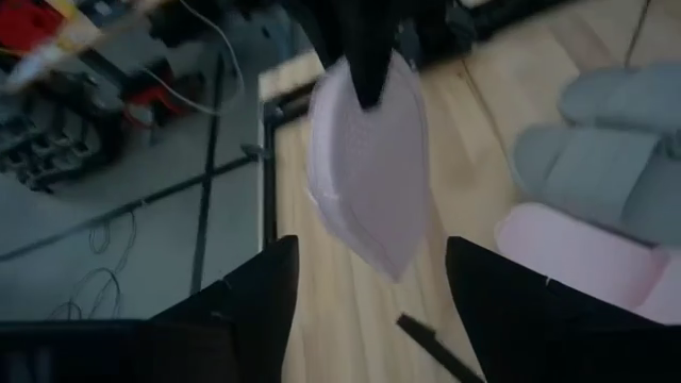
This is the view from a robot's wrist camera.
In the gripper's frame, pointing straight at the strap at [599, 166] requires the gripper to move down.
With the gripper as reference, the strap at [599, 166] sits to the right.
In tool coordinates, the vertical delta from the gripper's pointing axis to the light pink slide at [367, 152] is 0.5 cm up.
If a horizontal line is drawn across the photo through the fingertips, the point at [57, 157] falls above it.
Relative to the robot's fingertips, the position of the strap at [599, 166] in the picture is higher.
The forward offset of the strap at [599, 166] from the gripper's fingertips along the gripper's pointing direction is 22.9 cm.
